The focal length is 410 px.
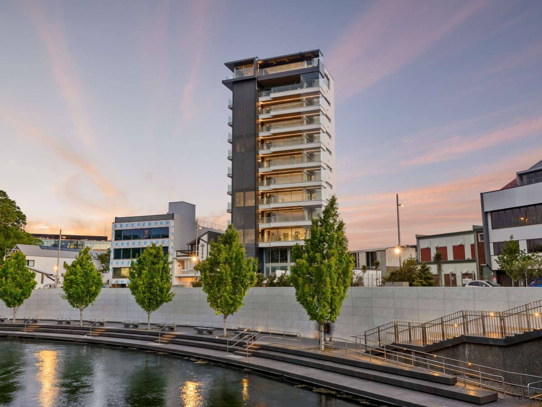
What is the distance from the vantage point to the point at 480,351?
1723cm

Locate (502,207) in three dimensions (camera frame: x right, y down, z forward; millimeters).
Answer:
(25457, 479, 43749)

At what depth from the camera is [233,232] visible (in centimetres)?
3152

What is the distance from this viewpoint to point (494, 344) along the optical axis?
16626 millimetres

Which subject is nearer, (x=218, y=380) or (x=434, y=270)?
(x=218, y=380)

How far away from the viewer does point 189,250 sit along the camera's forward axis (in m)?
68.4

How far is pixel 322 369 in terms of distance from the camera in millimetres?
20178

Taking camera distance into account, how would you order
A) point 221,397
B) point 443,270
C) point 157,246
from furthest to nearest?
point 443,270, point 157,246, point 221,397

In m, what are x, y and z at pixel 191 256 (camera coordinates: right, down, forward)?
(-12.79, 8.42, 65.52)

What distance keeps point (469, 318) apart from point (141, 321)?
2986 cm

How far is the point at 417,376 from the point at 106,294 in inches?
1325

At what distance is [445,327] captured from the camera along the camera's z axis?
1894 cm

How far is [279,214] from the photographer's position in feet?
194

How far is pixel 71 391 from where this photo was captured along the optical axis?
57.8 ft

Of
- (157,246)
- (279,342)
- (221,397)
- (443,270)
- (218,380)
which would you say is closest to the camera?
(221,397)

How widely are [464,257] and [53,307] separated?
170ft

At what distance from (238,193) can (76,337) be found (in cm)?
3196

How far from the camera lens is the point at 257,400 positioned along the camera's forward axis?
15.7 m

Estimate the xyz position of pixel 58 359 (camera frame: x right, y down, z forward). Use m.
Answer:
(-12.94, 9.49, 25.18)

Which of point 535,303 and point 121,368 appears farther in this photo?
point 121,368

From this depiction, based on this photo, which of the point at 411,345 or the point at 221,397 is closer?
the point at 221,397

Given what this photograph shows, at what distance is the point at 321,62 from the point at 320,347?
48.5m

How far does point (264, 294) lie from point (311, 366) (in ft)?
34.9
